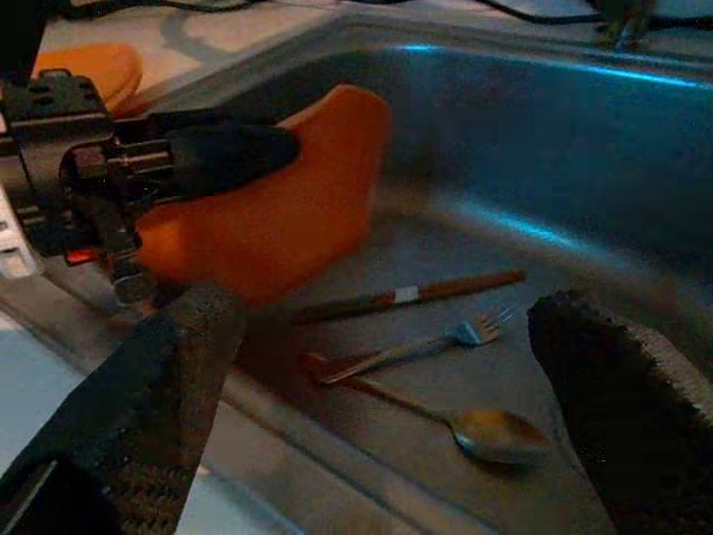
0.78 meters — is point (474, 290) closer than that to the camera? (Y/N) Y
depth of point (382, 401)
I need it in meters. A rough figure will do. 0.35
